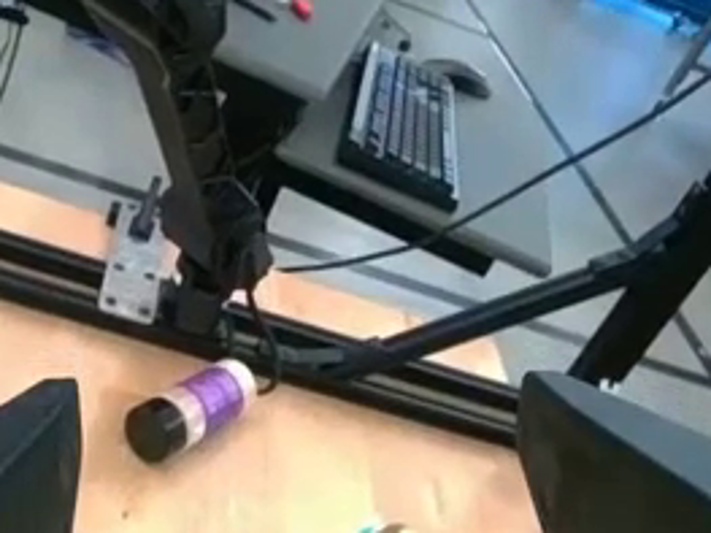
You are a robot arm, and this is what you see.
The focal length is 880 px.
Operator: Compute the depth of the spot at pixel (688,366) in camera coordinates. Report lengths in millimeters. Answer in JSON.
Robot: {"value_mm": 3127}
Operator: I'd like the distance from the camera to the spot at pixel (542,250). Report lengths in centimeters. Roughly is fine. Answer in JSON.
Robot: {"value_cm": 106}
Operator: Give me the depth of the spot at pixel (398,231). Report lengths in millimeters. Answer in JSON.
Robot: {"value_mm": 1037}
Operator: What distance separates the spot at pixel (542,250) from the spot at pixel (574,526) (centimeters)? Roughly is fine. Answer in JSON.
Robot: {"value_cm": 98}
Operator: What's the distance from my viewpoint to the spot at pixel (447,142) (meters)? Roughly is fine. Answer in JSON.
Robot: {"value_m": 1.18}
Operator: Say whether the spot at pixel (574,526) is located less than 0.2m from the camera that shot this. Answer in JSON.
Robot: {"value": true}
